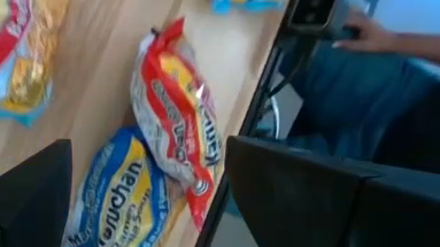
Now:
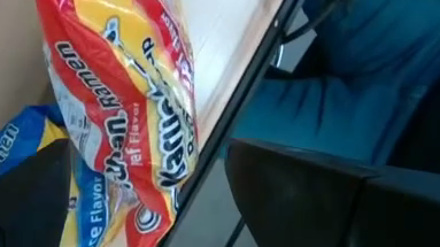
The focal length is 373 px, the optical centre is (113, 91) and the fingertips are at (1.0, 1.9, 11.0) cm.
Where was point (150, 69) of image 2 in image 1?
[194, 97]
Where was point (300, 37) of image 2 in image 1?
[280, 91]
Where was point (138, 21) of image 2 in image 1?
[185, 73]
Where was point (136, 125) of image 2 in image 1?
[190, 127]
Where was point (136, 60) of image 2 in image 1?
[187, 91]
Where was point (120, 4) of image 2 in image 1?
[176, 63]
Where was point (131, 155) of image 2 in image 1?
[188, 146]
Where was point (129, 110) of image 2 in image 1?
[186, 119]
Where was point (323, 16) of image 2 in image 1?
[293, 74]
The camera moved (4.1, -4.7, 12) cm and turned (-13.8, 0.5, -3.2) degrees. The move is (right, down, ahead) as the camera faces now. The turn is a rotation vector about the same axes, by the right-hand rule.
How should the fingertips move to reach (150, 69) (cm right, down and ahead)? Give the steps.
Same point in image 1: (194, 97)
Lens distortion: small
Without the rotation = (194, 97) rotated by (13.8, -0.5, 3.2) degrees = (195, 10)
Shift in y = 10 - 69 = -59 px
Pixels from centre = 10 - 91 = -81 px
Depth = (focal length * move down - pixels from centre * move ahead) / shift = (373 * (-4.7) - (-81) * 12) / (-59) = (-1753.1 - (-972)) / (-59) = -781.1 / (-59) = 13.2 cm
Right of the camera = (x - centre x) * depth / focal length = (150 - 113) * 13.2 / 373 = 1.3 cm
Down from the camera = (y - centre y) * depth / focal length = (69 - 91) * 13.2 / 373 = -0.8 cm
From the fingertips = (right, down, depth) - fingertips = (1.3, -0.8, 13.2) - (1.0, 1.9, 11.0) = (0.3, -2.7, 2.2) cm
Would the fingertips close on that exact spot? no
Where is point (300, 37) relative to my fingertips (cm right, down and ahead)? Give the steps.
Same point in image 1: (280, 91)
Lens distortion: small
Without the rotation = (280, 91) rotated by (13.8, -0.5, 3.2) degrees = (283, 9)
Shift in y = 9 - 37 = -28 px
Pixels from centre = 9 - 91 = -82 px
Depth = (focal length * move down - pixels from centre * move ahead) / shift = (373 * (-4.7) - (-82) * 12) / (-28) = (-1753.1 - (-984)) / (-28) = -769.1 / (-28) = 27.5 cm
Right of the camera = (x - centre x) * depth / focal length = (300 - 113) * 27.5 / 373 = 13.8 cm
Down from the camera = (y - centre y) * depth / focal length = (37 - 91) * 27.5 / 373 = -4.0 cm
From the fingertips = (right, down, depth) - fingertips = (13.8, -4.0, 27.5) - (1.0, 1.9, 11.0) = (12.8, -5.9, 16.5) cm
Would the fingertips close on that exact spot? no
